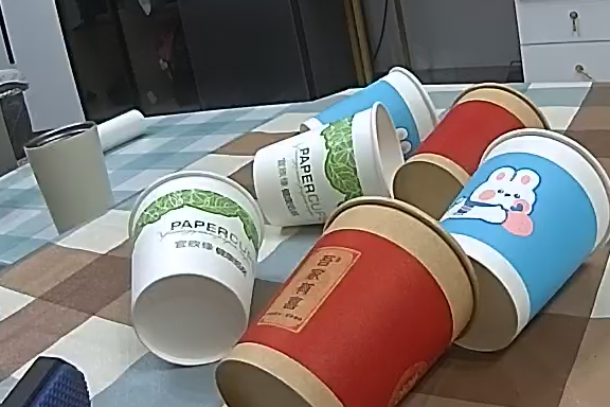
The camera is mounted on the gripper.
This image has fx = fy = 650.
Input: In image coordinates where y increases downward, which object has the smaller y value: the red cup at (x=381, y=295) or the white-and-green cup at (x=194, y=227)?
Output: The white-and-green cup.
Input: Would shifting the white-and-green cup at (x=194, y=227) a little to the right in the picture bring it closer to the red cup at (x=381, y=295) there?
Output: Yes.
Input: If you numbered the white-and-green cup at (x=194, y=227) and the blue-and-white cup at (x=528, y=217) from right to left, which would get number 1: the white-and-green cup at (x=194, y=227) or the blue-and-white cup at (x=528, y=217)?
Output: The blue-and-white cup.
Input: Which direction, right or left, would a camera pan that heads toward the blue-and-white cup at (x=528, y=217)?
Output: Right.
Input: Viewed upside down, would the red cup at (x=381, y=295) look lower in the photo than the white-and-green cup at (x=194, y=227)?
Output: No.
